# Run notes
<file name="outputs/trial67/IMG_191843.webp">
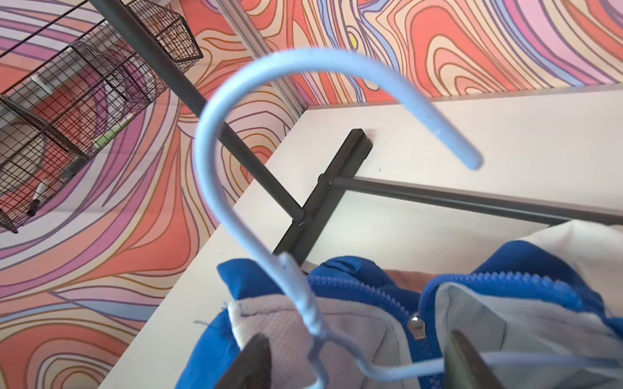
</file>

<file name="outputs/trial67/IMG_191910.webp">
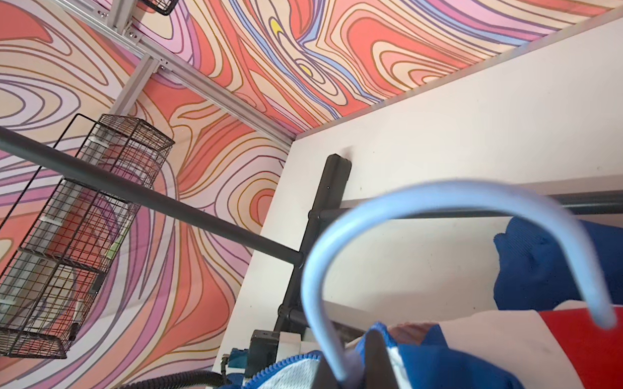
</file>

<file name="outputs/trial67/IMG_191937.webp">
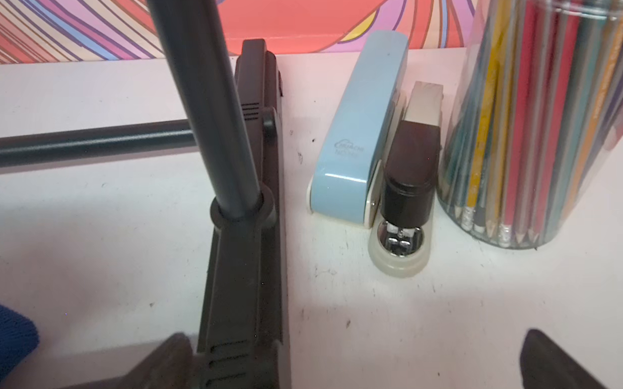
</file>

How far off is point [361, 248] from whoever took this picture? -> Roughly 214 mm.
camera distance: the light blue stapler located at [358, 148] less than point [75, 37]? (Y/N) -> Y.
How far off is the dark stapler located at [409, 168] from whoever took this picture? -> Close to 176 mm.
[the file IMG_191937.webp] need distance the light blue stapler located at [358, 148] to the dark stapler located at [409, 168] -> About 36 mm apart.
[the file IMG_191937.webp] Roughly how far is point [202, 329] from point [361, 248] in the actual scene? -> ~98 mm
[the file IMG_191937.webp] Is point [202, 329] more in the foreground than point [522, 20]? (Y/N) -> N.
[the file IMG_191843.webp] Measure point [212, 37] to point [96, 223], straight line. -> Somewhere around 419 mm.
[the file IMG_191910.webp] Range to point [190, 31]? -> Depth: 726 mm.
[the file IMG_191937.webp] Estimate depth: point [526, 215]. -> Maybe 187 mm.
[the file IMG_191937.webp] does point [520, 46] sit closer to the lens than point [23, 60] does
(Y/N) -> Y.
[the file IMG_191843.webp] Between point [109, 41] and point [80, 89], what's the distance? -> Straight line: 92 mm.
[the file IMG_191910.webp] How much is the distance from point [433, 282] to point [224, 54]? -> Straight line: 618 mm.
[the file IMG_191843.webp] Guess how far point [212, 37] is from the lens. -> That's 774 mm.
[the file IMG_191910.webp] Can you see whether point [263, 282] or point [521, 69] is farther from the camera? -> The farther one is point [263, 282].
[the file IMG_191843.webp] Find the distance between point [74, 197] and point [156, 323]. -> About 252 mm, straight-line.
